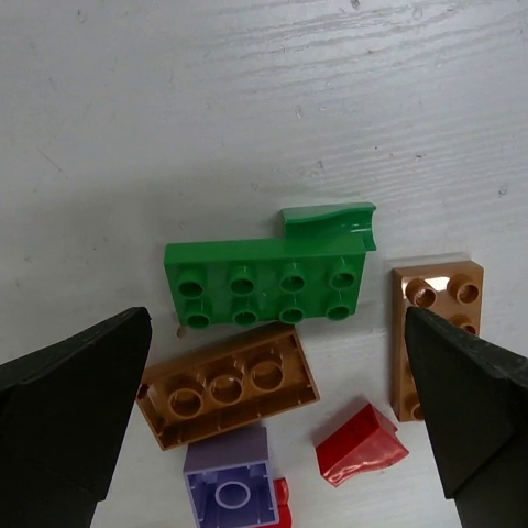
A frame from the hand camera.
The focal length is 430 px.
<question>What size is the red lego at pixel 365,446 along its longest edge? Use m.</question>
<answer>0.034 m</answer>
<question>Okay, the red lego at pixel 365,446 versus the dark green lego at pixel 301,275: which one's closer to the camera?</question>
<answer>the dark green lego</answer>
<question>How far apart are the red lego at pixel 365,446 and the dark green lego at pixel 301,275 in real space, point to point? Use m.</question>
<answer>0.079 m</answer>
